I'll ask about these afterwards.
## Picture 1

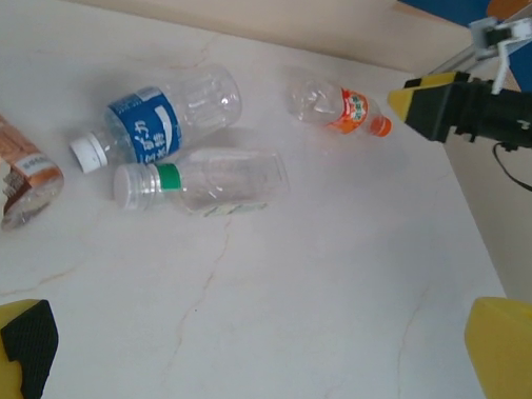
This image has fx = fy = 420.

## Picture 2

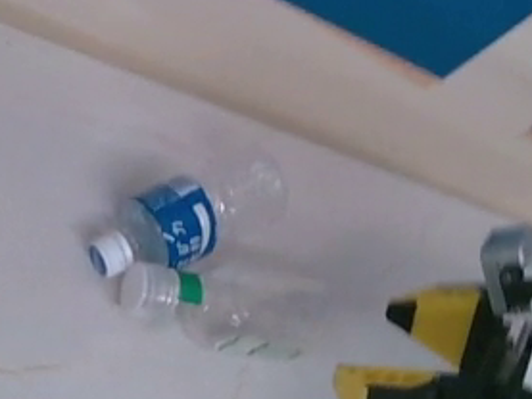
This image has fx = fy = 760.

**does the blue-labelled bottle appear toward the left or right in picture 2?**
left

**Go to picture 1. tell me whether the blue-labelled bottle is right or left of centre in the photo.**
left

